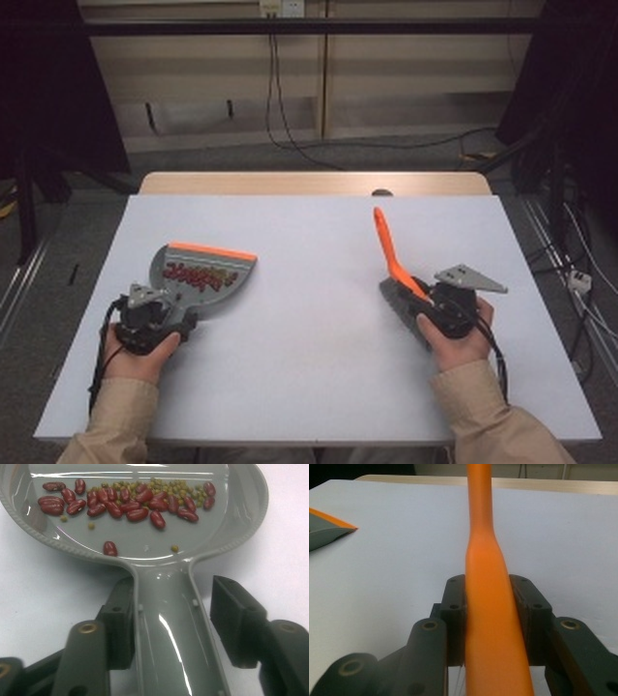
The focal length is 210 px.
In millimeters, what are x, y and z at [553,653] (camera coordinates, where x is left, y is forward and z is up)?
(-30, 69, -25)

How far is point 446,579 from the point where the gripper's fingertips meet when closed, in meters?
0.099

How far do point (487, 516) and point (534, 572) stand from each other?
0.243 ft

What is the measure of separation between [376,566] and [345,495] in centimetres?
29.0

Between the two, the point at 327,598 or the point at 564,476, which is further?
the point at 564,476

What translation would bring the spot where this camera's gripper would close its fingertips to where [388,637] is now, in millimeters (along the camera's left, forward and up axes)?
(71, 56, -40)

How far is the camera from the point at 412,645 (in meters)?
0.062

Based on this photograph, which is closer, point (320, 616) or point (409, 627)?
point (409, 627)

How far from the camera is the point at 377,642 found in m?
0.167

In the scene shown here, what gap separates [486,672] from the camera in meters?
0.069

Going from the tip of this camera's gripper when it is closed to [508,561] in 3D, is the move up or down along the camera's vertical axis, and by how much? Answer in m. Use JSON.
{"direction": "up", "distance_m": 0.025}

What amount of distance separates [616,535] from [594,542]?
0.026m

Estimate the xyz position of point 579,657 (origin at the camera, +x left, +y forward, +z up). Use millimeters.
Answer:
(-30, 54, -20)

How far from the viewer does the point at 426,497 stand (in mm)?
363

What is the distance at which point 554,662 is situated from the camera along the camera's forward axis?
0.223 feet

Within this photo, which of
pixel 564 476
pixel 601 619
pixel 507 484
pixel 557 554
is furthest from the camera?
pixel 564 476

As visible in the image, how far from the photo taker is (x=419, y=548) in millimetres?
253

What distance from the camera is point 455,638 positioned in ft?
0.260

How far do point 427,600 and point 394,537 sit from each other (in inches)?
5.11

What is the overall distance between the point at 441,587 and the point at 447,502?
0.185 m

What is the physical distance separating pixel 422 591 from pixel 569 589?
5.14 inches

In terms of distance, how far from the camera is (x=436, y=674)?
5.1 cm

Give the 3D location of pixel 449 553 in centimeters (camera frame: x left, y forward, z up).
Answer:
(1.6, 23.7, 3.0)

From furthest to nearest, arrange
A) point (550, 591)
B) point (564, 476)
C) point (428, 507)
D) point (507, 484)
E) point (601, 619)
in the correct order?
point (564, 476) > point (507, 484) > point (428, 507) > point (550, 591) > point (601, 619)

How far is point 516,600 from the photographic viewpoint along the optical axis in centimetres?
9.0

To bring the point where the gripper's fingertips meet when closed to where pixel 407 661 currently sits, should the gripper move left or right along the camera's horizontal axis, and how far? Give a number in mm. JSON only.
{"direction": "left", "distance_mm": 26}

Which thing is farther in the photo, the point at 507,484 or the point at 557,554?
the point at 507,484
